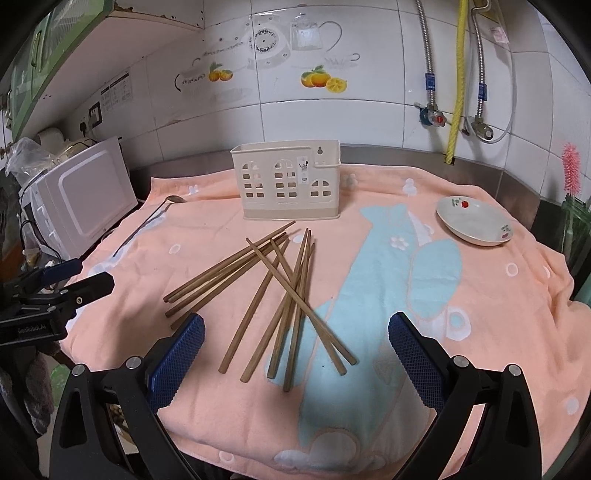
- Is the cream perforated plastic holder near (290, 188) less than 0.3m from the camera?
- no
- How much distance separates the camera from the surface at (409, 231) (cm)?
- 38.1cm
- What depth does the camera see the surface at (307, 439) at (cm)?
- 14.8cm
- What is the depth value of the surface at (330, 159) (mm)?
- 406mm
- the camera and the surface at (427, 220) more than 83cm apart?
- no
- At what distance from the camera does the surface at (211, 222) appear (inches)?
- 17.7in
